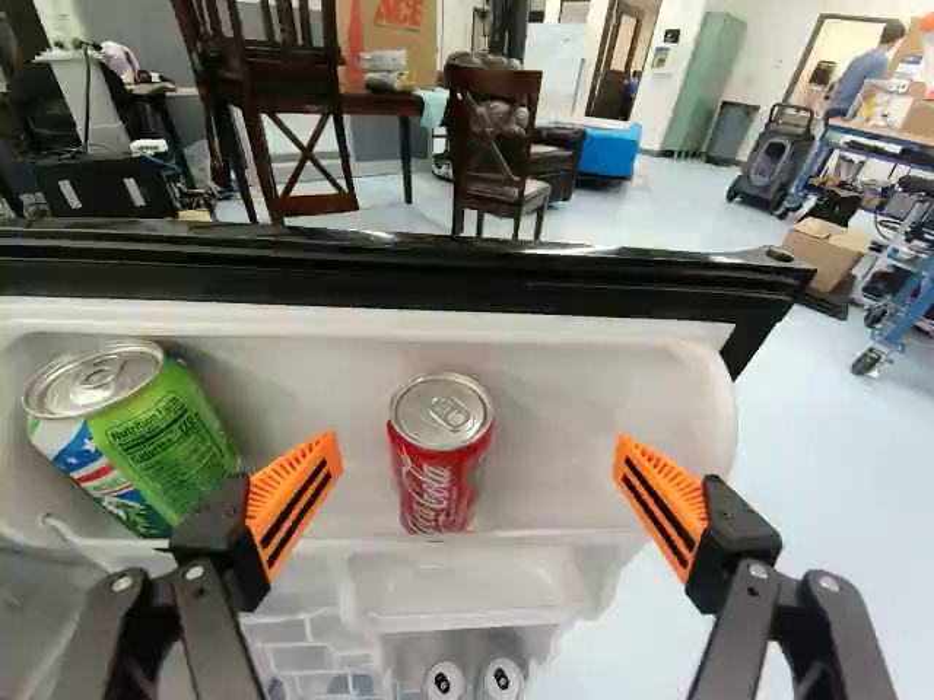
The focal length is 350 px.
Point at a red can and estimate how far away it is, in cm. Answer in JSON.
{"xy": [440, 457], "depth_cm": 16.7}
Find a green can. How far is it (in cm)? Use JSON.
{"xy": [139, 439], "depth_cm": 15.3}
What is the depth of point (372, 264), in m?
0.17
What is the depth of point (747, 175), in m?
3.46
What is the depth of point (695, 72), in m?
4.43
